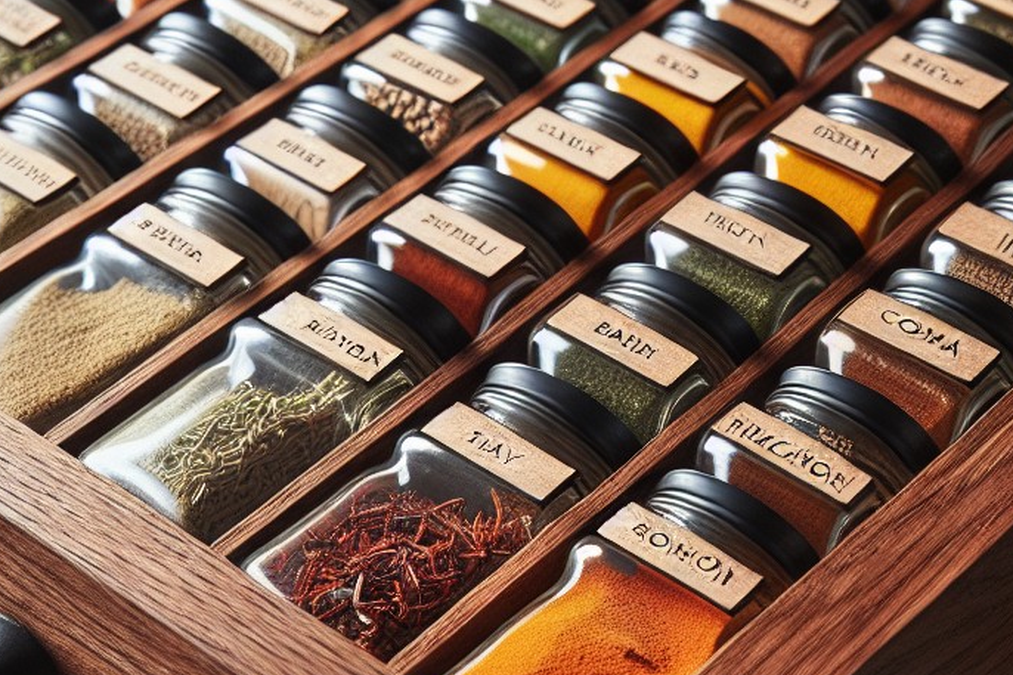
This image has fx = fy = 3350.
the kraft paper label at (680, 556) length: 35 mm
